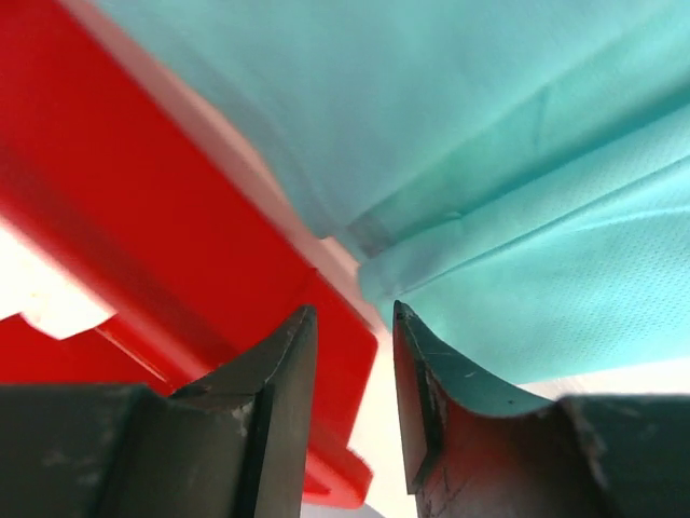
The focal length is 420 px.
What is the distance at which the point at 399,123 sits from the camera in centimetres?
13.5

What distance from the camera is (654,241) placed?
0.13 metres

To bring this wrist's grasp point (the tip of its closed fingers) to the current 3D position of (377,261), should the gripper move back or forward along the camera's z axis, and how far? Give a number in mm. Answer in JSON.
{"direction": "forward", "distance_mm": 29}

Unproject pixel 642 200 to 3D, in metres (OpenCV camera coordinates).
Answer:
(0.086, -0.017, 0.122)

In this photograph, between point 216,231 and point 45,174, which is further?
point 216,231

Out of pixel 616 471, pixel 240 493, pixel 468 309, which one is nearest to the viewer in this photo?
pixel 616 471

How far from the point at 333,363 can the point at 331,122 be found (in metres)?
0.10

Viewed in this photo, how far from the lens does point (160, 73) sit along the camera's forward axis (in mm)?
157

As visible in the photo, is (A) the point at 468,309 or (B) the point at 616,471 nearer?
(B) the point at 616,471

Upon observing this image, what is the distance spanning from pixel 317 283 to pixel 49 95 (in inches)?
4.70

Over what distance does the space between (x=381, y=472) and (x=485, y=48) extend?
1.077 feet

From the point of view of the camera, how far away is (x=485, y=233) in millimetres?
149

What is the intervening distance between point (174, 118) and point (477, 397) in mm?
157

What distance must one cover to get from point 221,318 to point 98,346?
27.3 cm

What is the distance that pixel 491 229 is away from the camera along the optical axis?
0.483 feet

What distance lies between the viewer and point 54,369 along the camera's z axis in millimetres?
330

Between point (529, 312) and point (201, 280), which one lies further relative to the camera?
point (529, 312)

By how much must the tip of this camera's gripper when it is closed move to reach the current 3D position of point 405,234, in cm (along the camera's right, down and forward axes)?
(2.1, -2.9, 1.6)

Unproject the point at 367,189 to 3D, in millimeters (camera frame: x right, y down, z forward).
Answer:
(6, -26, 157)

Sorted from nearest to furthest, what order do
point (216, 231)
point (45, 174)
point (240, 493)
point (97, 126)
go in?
point (240, 493) → point (45, 174) → point (97, 126) → point (216, 231)

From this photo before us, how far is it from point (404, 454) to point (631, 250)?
0.317 ft

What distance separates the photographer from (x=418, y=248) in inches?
6.50

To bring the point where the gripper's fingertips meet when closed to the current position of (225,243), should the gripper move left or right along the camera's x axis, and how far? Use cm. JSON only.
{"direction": "left", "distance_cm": 4.8}

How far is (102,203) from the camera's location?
0.414 feet

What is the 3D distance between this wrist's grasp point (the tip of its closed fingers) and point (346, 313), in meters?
0.05

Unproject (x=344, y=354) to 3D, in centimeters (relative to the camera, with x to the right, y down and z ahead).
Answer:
(-0.3, 4.2, 18.9)

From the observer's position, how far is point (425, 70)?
0.12 metres
